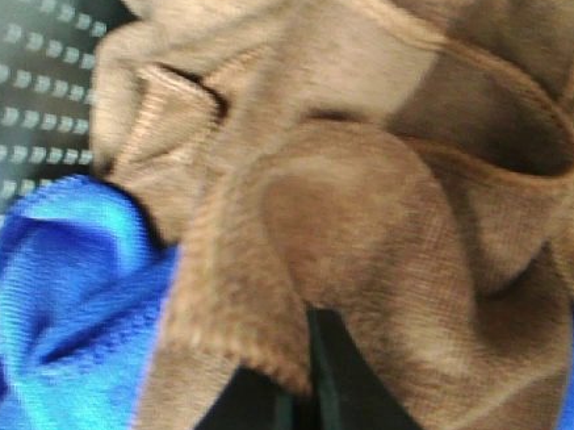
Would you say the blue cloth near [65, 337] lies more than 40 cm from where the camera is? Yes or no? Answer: no
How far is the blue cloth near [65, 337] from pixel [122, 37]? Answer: about 8.1 cm
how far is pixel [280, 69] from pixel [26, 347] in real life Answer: about 9.9 cm
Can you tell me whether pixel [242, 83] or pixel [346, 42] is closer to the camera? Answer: pixel [346, 42]
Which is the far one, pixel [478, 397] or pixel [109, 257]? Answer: pixel [109, 257]
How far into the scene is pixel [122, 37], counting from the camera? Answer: about 17.2 cm
